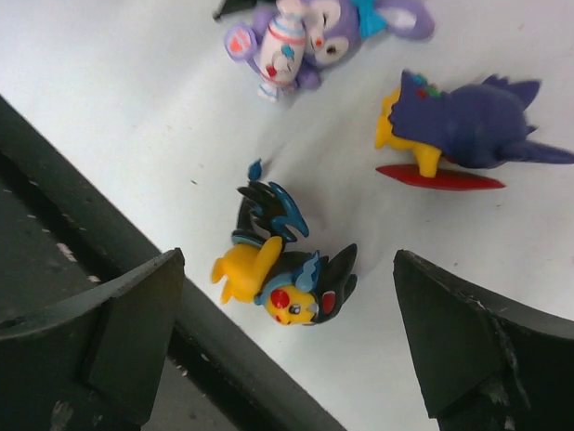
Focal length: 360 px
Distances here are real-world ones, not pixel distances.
Query: Please determine how far apart the point at 275,93 and the point at 492,207 are. No need to be exact.
Result: Straight line: 11 cm.
Query: Please report the distance between the lens and the point at 345,22. No need to be exact.
Result: The camera is 16 cm from the point at 345,22.
Query: Depth estimate for the point at 275,93, please. No need to be exact.
Result: Looks like 17 cm.
